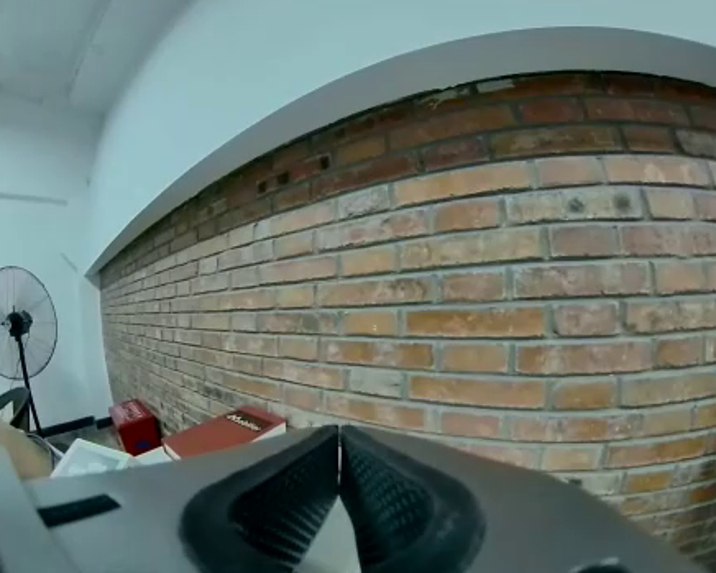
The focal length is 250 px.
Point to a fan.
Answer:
[18, 324]

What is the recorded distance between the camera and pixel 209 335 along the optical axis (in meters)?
0.68

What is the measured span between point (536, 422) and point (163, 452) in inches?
28.81

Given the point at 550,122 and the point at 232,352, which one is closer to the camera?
the point at 550,122

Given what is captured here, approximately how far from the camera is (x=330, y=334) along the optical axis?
0.49 meters

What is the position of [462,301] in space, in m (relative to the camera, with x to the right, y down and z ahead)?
(0.168, 0.023, 0.383)

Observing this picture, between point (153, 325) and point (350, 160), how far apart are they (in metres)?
1.07

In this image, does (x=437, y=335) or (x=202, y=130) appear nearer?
(x=437, y=335)

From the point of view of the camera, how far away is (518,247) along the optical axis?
1.132 ft

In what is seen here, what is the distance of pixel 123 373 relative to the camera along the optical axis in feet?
3.89

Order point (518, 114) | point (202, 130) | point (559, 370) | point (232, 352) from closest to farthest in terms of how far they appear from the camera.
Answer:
point (559, 370)
point (518, 114)
point (202, 130)
point (232, 352)

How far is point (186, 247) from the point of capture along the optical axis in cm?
75.3

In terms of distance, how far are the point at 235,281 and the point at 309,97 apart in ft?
1.56

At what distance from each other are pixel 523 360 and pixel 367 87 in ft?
1.65

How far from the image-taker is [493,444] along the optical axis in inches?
13.62

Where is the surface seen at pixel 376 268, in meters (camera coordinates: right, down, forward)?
(0.034, -0.033, 0.450)

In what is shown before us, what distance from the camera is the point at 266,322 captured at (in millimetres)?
567

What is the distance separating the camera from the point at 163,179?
0.58 meters
